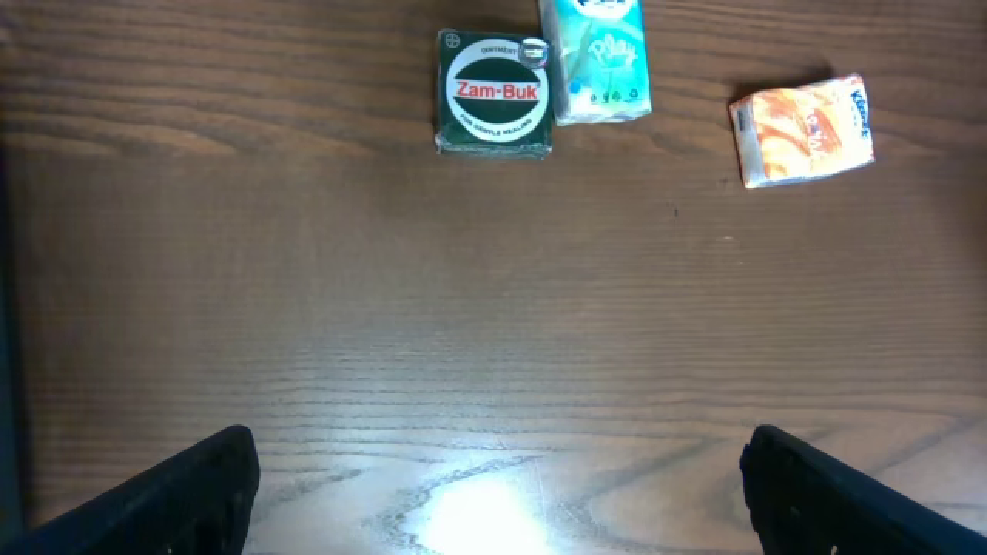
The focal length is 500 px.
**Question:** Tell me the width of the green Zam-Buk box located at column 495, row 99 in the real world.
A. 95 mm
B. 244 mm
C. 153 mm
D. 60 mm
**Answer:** D

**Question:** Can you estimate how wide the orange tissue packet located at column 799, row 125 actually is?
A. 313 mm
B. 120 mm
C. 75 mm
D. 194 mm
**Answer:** C

